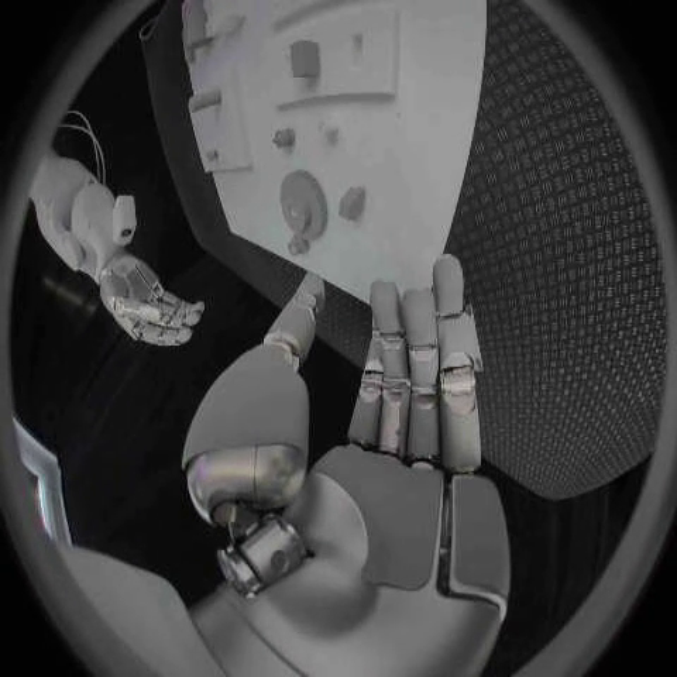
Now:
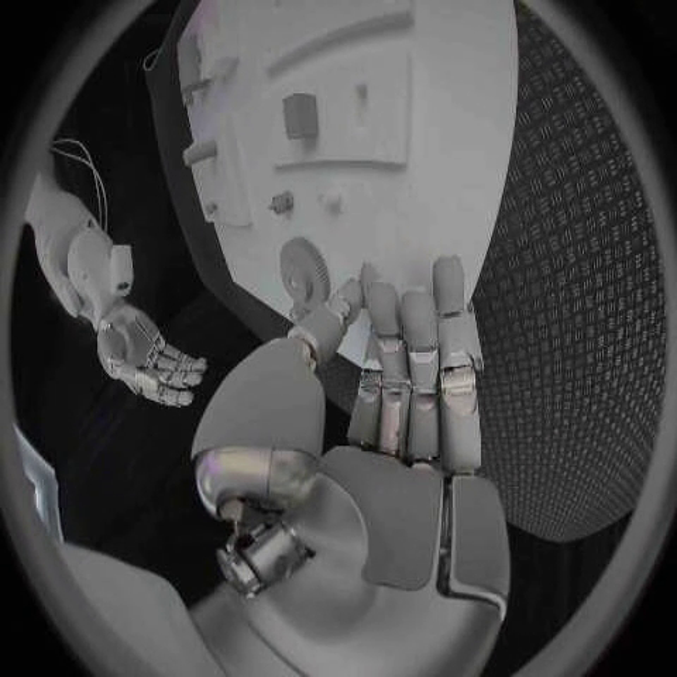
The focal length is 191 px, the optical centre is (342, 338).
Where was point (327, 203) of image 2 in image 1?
[326, 135]
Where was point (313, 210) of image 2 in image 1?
[313, 142]
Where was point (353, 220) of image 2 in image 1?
[349, 147]
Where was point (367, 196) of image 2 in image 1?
[361, 125]
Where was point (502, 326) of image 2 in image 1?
[487, 242]
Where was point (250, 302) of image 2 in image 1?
[248, 249]
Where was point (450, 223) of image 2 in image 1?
[434, 144]
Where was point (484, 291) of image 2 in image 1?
[468, 207]
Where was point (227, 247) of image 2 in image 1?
[227, 194]
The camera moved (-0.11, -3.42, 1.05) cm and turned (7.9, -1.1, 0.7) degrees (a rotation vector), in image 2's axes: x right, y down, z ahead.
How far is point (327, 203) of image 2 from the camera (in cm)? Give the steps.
In image 1: (326, 135)
Lens distortion: too large to triangulate
Depth ~ 10.9 cm
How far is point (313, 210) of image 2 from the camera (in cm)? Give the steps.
In image 1: (313, 142)
Lens distortion: too large to triangulate
Depth ~ 13.4 cm
